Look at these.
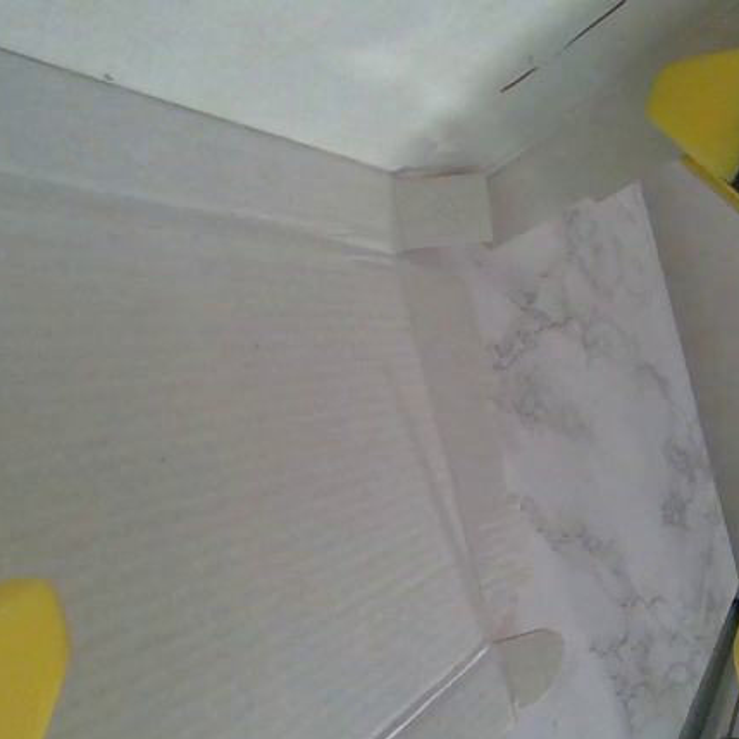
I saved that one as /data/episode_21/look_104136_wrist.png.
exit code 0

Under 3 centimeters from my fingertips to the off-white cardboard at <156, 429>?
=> Nope.
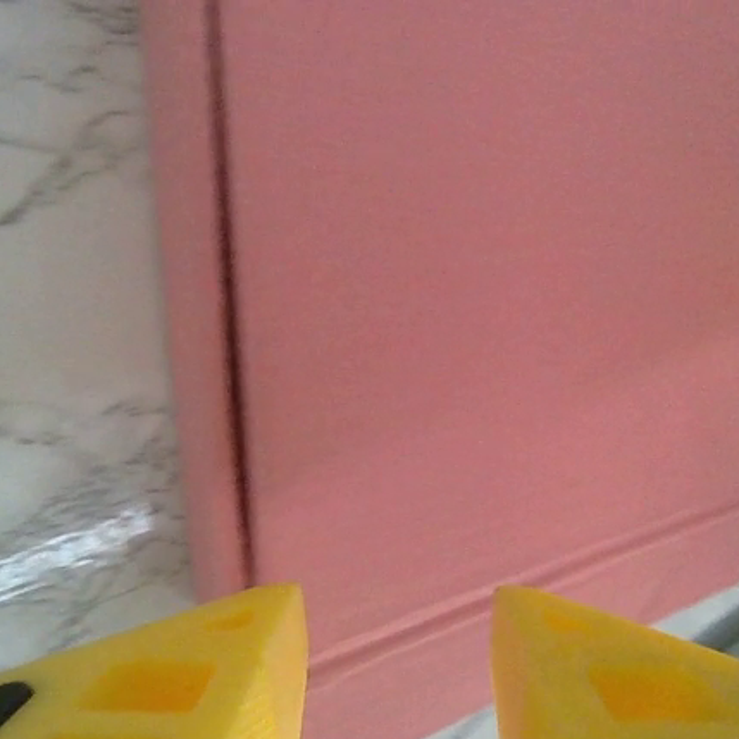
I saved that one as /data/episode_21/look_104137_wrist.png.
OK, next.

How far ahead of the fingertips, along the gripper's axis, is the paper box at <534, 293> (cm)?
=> 9.1
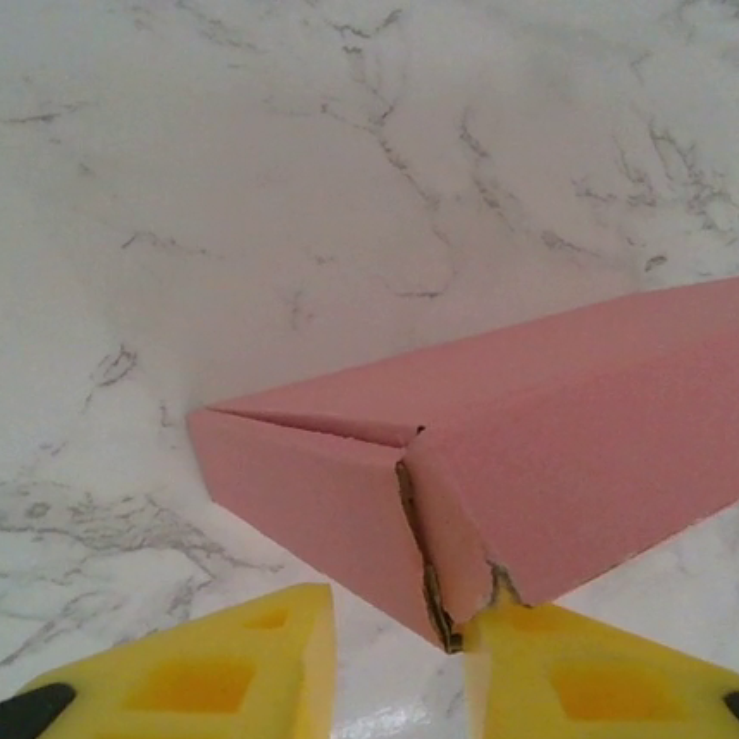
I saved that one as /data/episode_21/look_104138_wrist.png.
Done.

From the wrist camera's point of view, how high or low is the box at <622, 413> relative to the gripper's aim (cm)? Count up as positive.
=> 2.4
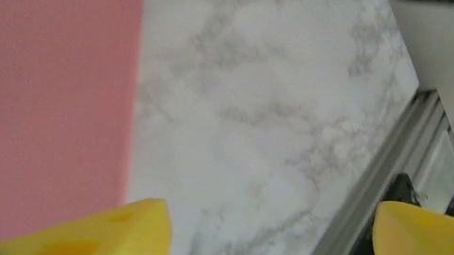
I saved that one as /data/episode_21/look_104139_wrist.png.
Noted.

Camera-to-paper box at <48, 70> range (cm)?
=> 20.3
